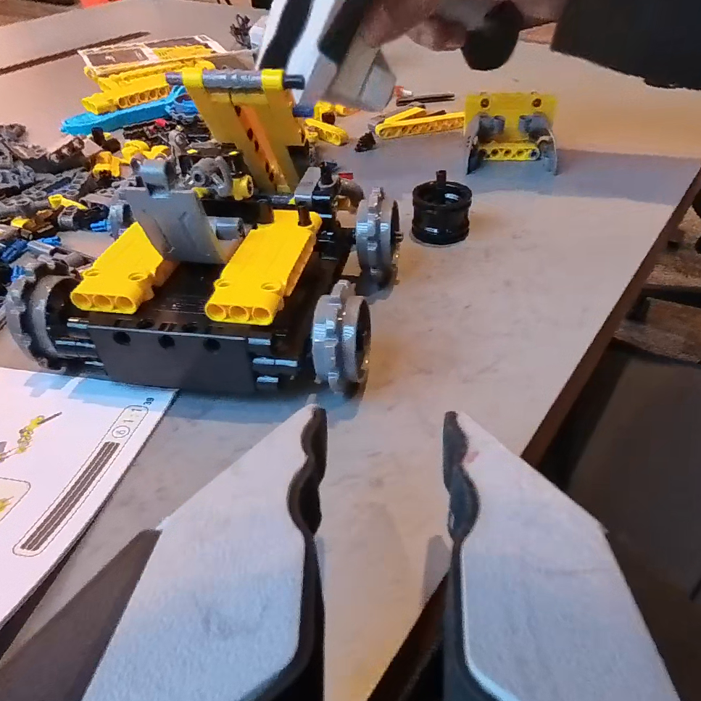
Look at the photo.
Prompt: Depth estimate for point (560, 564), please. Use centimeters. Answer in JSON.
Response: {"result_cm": 8.0}

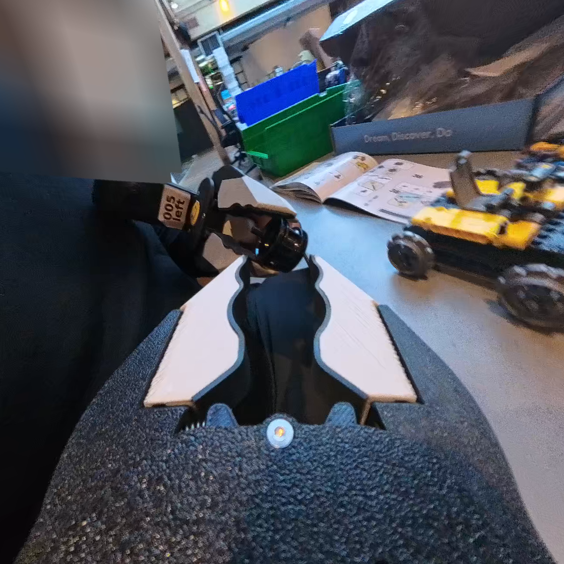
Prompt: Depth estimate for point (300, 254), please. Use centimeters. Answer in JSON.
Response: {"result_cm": 14.0}

